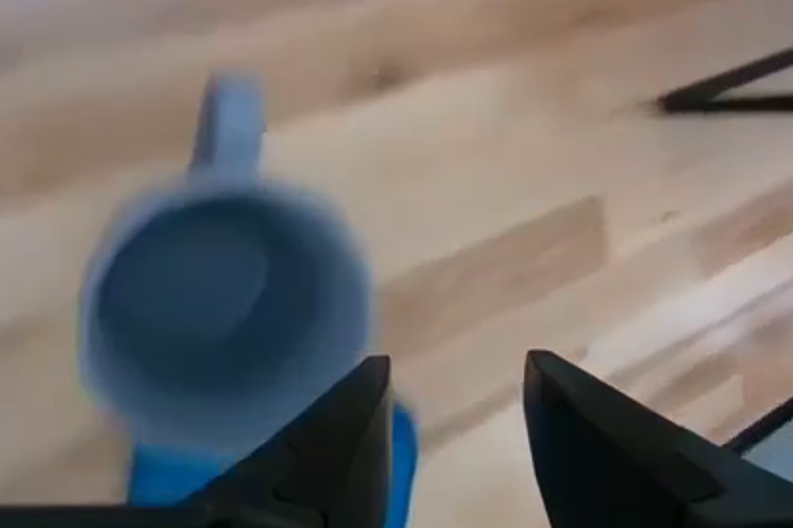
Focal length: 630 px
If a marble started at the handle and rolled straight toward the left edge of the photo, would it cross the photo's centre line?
no

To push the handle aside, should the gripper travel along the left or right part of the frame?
left

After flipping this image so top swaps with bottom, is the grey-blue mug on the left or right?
left

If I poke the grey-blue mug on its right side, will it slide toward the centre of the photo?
no

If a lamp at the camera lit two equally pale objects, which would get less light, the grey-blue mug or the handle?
the grey-blue mug

